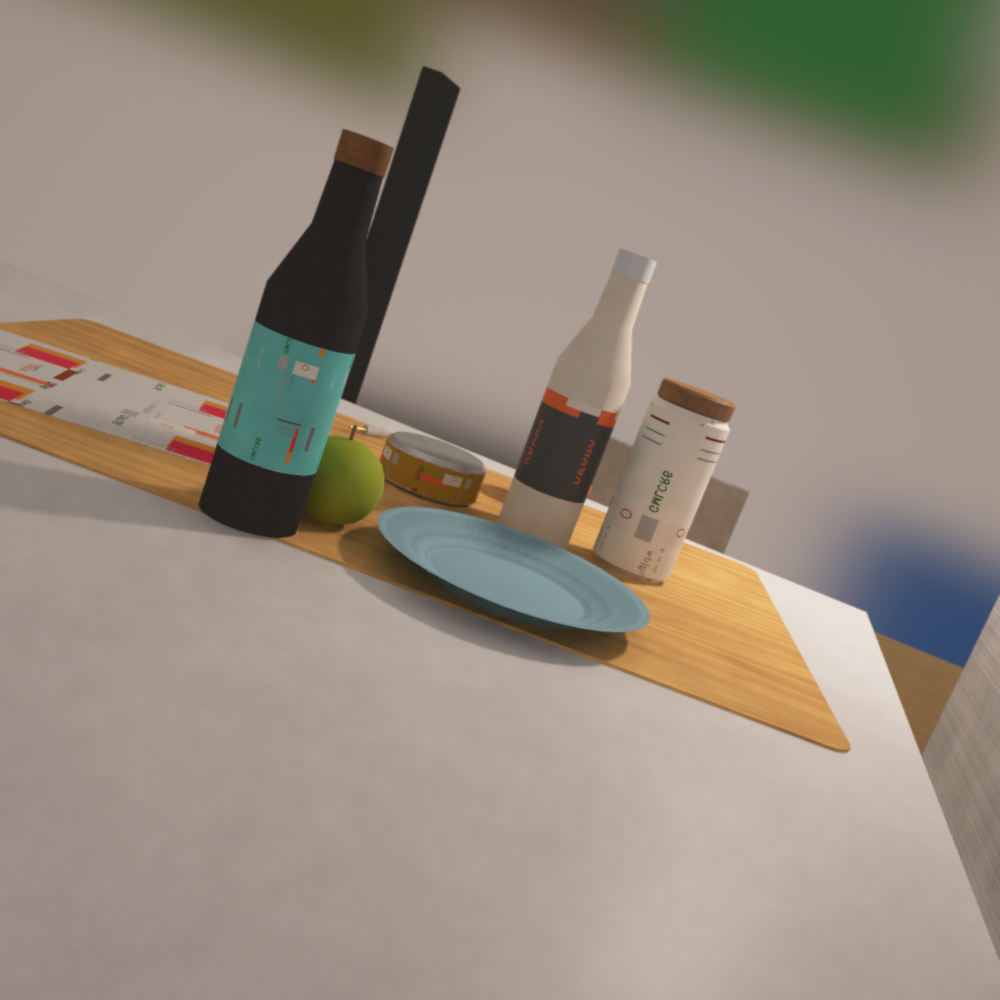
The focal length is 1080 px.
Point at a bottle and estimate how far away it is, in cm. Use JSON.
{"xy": [298, 355], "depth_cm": 60.0}
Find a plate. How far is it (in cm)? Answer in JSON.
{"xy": [512, 572], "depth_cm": 72.4}
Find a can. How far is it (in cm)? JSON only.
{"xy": [432, 469], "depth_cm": 83.6}
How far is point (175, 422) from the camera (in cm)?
80.3
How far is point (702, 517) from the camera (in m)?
4.082
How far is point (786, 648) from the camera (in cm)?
80.4
